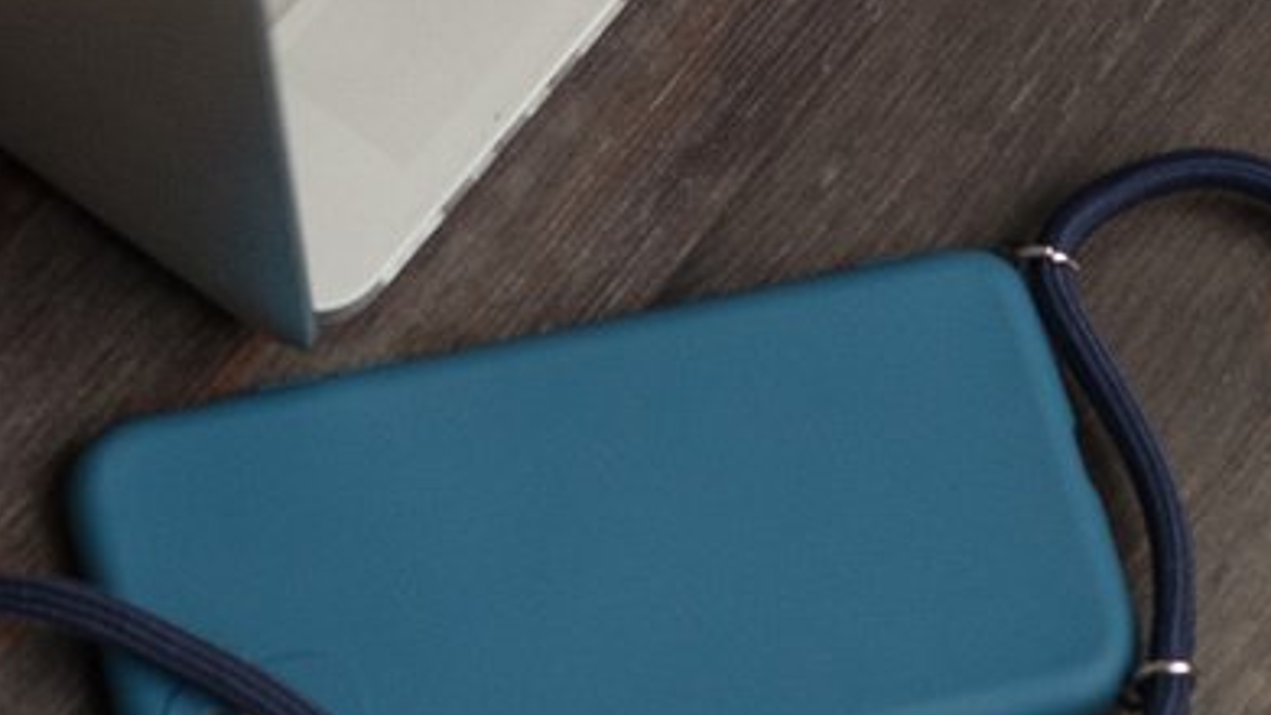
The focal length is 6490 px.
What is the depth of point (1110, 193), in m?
0.887
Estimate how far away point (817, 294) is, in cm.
88.3
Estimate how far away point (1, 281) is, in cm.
89.6
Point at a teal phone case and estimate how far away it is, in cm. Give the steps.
Position in the image: (612, 570)
Edge pixels: (115, 667), (1090, 492)
Size in the image = sqrt((1090 - 115)^2 + (667 - 492)^2) = 991 px
Actual size ≈ 13.2 cm
Depth = focal length * actual size / size in the image = 6490 * 13.2 / 991 = 86.4 cm
